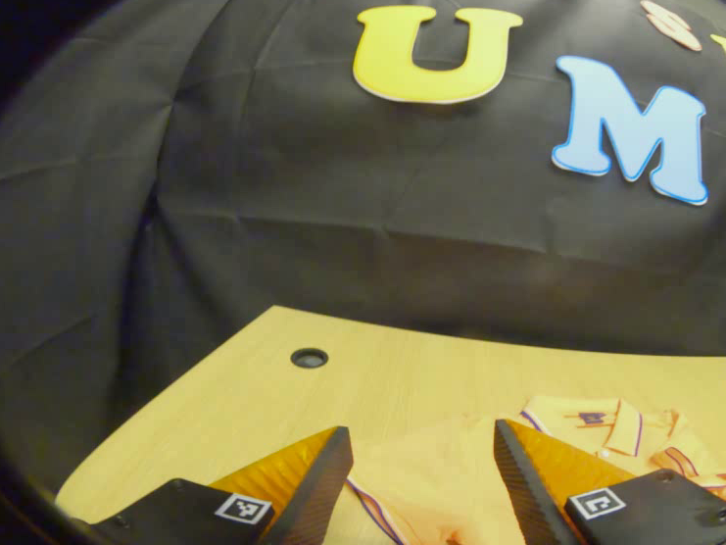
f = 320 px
- What's the camera's distance to the point at (643, 399) in centimeters?
- 30.1 centimetres
- What's the camera depth reading for the point at (578, 96) in centimeters?
- 41.4 centimetres
- Camera-to-point at (397, 85) range in centimeters?
- 51.8 centimetres
- Figure out whether the point at (516, 431) or the point at (386, 255) is nearer the camera.
- the point at (516, 431)
